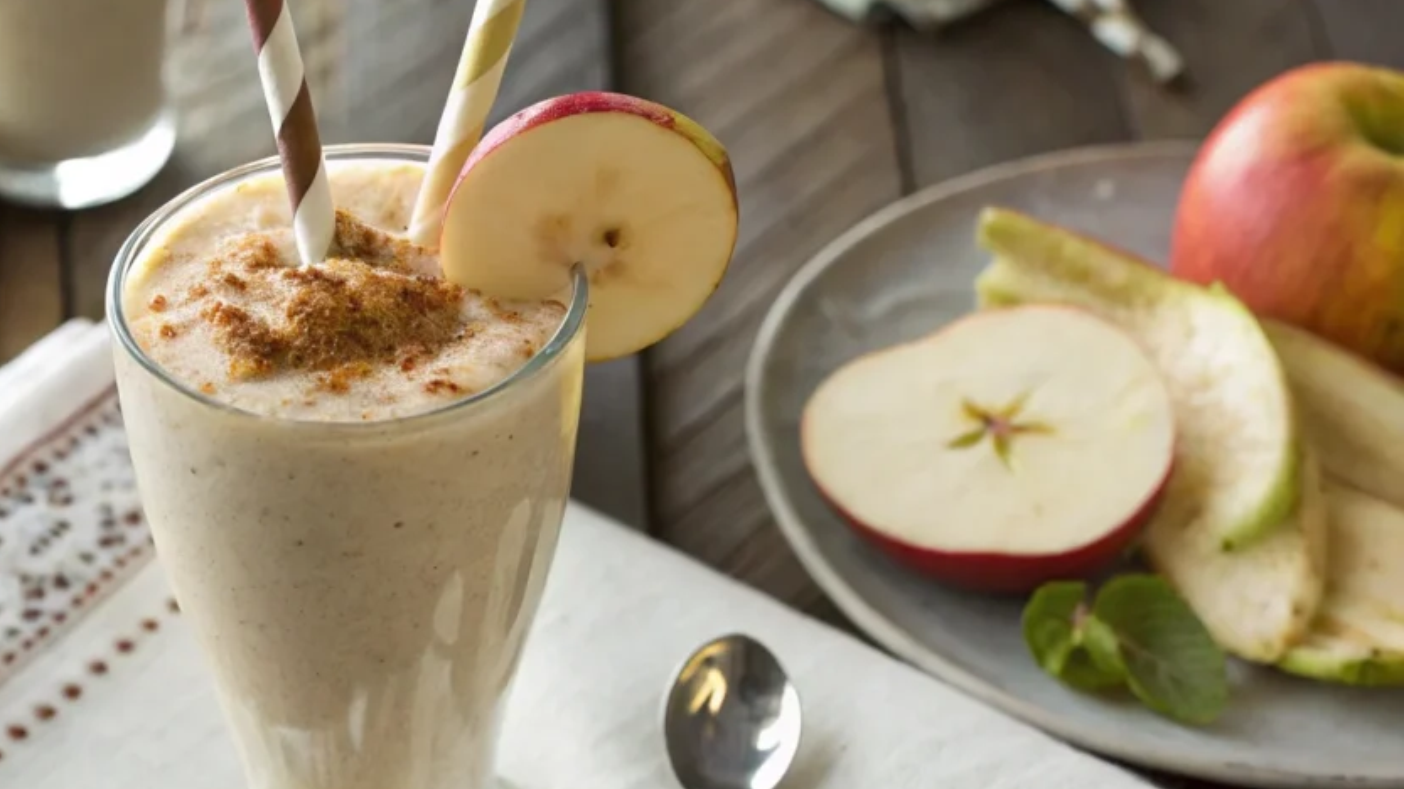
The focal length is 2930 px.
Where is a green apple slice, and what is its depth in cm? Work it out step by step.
Location: (1189, 361)
Edges: (1002, 209), (1296, 503)
Span in the image = √((1296 - 1002)² + (503 - 209)²) = 416 px
True span ≈ 8.9 cm
Distance = focal length × true span / span in the image = 2930 × 8.9 / 416 = 62.7 cm
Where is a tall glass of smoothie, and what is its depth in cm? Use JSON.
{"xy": [356, 568], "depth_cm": 48.4}
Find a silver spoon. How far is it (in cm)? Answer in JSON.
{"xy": [723, 779], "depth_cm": 55.9}
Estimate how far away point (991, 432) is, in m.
0.63
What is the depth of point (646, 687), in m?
0.58
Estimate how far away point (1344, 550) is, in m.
0.61
